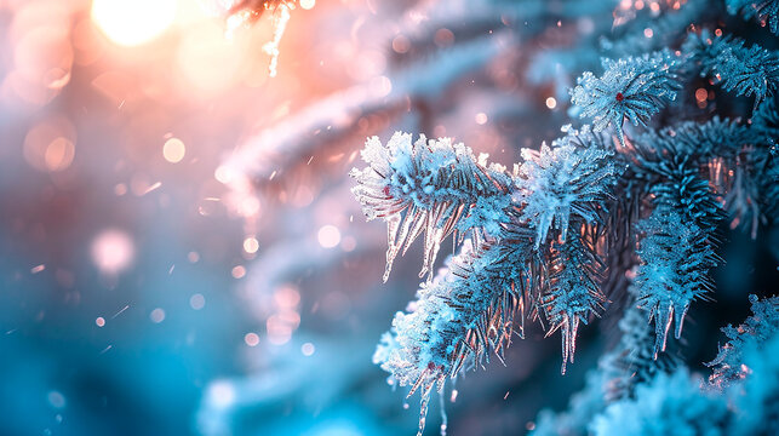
Taking its longest dimension, the icicle at x=662, y=327 measures about 3 centimeters.
